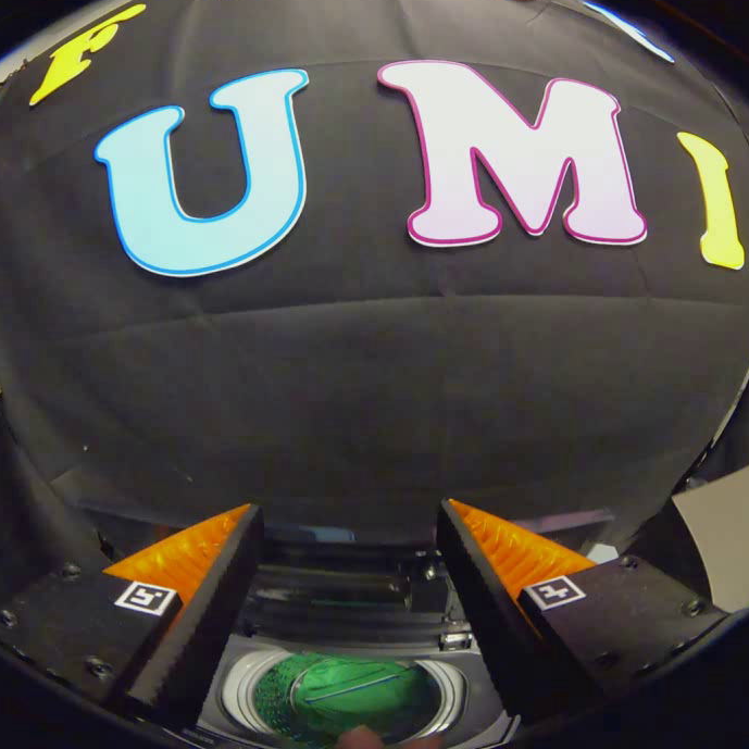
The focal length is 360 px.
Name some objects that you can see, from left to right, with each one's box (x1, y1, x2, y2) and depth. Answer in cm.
1. light blue letter U: [95, 70, 308, 277]; 39.7 cm
2. pink letter M: [377, 61, 646, 247]; 30.8 cm

